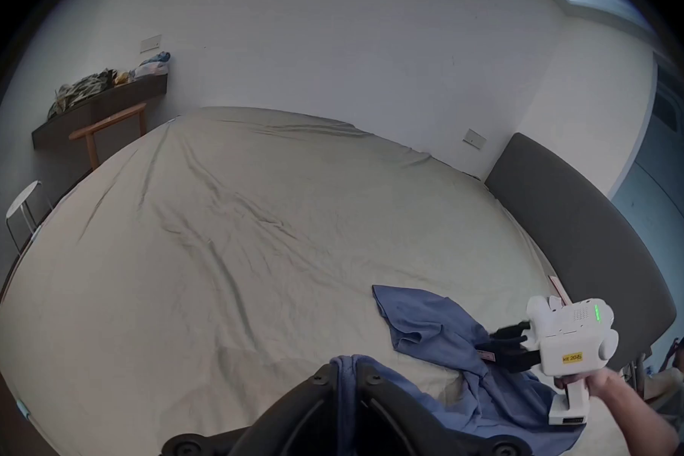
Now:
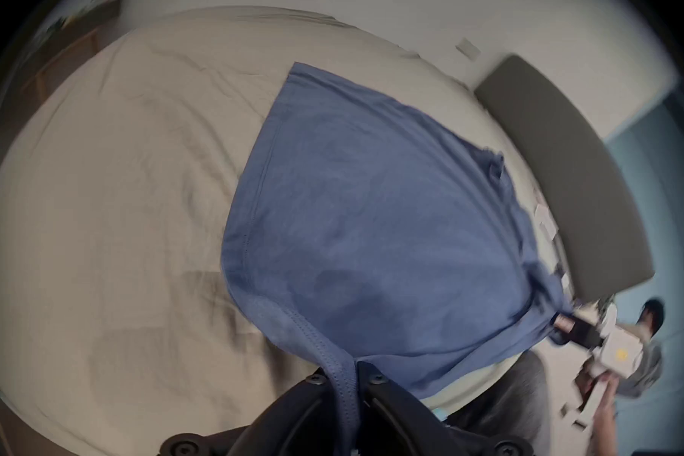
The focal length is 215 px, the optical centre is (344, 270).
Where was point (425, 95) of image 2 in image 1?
[436, 212]
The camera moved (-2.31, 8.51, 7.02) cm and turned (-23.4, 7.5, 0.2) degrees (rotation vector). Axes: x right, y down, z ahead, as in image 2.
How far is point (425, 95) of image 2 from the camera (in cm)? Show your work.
Match in image 1: (436, 212)
Lens distortion: too large to triangulate
Depth by eye ≈ 45.3 cm
